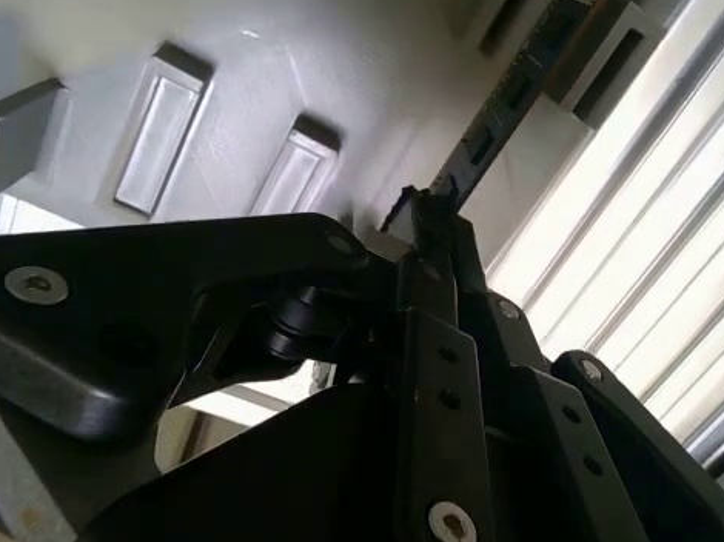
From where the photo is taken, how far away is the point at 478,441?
0.076 metres

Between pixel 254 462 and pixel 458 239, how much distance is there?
0.082 meters

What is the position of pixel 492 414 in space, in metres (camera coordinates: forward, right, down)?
(0.100, 0.022, 0.024)

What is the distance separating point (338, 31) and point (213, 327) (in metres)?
0.128

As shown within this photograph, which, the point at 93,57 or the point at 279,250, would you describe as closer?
the point at 279,250

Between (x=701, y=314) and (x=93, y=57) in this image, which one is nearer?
(x=93, y=57)

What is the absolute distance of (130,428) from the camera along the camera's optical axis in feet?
0.230

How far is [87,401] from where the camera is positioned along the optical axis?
67mm

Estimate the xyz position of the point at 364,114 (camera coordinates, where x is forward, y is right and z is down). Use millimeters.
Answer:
(203, 1, -52)

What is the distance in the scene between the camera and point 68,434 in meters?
0.069

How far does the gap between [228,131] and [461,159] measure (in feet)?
0.279

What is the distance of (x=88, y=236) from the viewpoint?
0.085m

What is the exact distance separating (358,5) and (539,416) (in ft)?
0.478

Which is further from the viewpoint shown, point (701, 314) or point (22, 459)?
point (701, 314)

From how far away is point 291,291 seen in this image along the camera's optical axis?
0.101 m

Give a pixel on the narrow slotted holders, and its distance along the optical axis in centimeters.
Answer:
(615, 34), 17.1 centimeters

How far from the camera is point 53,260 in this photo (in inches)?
3.10

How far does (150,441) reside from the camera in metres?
0.074
